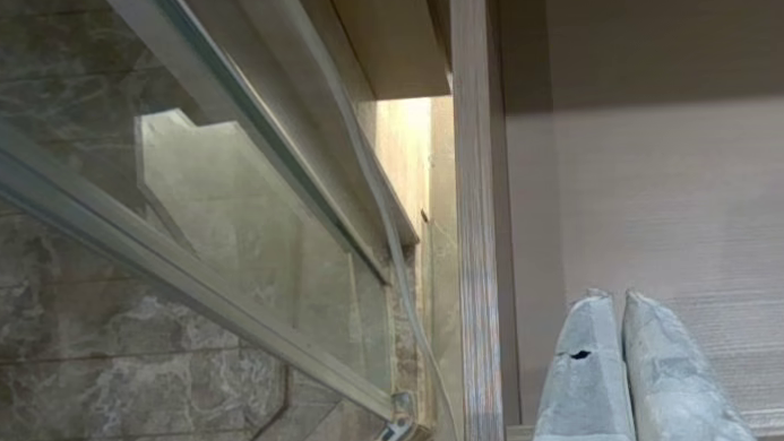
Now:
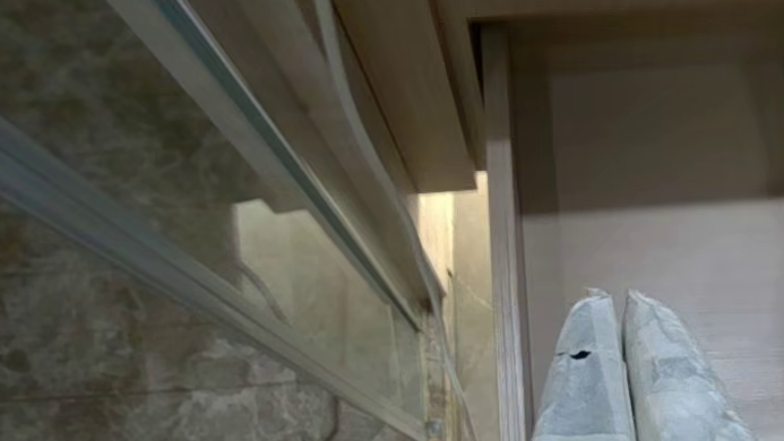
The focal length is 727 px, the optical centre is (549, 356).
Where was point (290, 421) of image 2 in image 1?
[230, 394]
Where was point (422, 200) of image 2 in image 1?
[382, 110]
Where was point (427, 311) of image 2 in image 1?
[394, 259]
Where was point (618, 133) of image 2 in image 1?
[629, 10]
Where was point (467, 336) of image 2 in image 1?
[446, 292]
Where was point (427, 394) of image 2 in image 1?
[395, 360]
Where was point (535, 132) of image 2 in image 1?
[521, 9]
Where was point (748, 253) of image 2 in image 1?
out of view
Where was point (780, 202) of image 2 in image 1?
out of view
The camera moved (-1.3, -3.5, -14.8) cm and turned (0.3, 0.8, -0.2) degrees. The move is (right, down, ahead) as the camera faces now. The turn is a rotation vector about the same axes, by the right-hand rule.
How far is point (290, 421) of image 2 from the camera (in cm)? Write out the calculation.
Match in image 1: (230, 394)
Lens distortion: small
With the camera's turn undone = (230, 394) rotated by (-0.3, -0.8, 0.2) degrees = (218, 397)
Disparity in x = 218 − 290 = -72 px
Pixels from centre = 218 − 549 = -331 px
Depth = (focal length × move right − pixels from centre × move ahead) ÷ disparity = (727 × (-1.3) − (-331) × (-14.8)) ÷ (-72) = (-945.1 − 4898.8) ÷ (-72) = -5843.9 ÷ (-72) = 81.2 cm
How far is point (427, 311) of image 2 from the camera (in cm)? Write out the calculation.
Match in image 1: (394, 259)
Lens distortion: small
With the camera's turn undone = (394, 259) rotated by (-0.3, -0.8, 0.2) degrees = (384, 262)
Disparity in y = 262 − 311 = -49 px
Pixels from centre = 262 − 356 = -94 px
Depth = (focal length × move down − pixels from centre × move ahead) ÷ disparity = (727 × (-3.5) − (-94) × (-14.8)) ÷ (-49) = (-2544.5 − 1391.2) ÷ (-49) = -3935.7 ÷ (-49) = 80.3 cm
